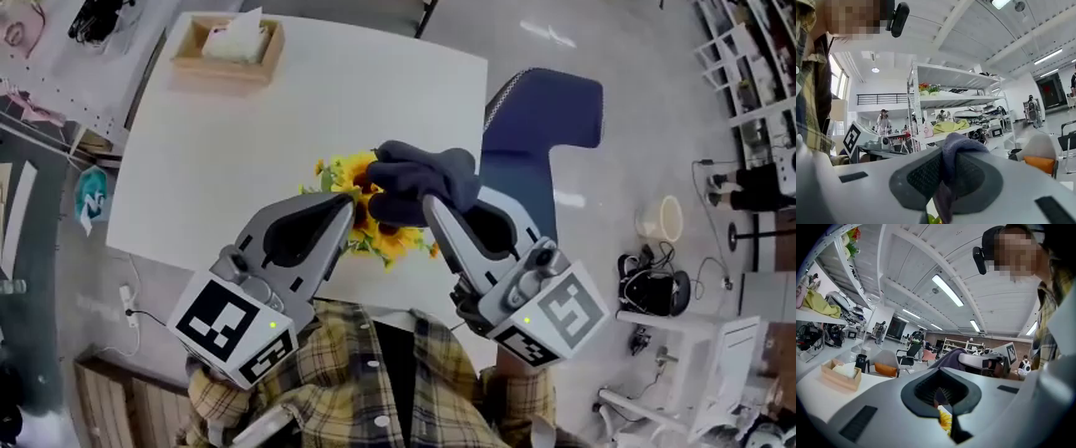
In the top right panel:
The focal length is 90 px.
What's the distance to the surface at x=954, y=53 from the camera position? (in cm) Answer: 197.1 centimetres
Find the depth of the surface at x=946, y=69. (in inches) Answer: 44.4 inches
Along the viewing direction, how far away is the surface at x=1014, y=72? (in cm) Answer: 323.4 centimetres
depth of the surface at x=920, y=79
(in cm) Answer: 133.6 centimetres
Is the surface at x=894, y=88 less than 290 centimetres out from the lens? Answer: no
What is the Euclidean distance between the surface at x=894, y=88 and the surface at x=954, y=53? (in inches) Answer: 229.6 inches
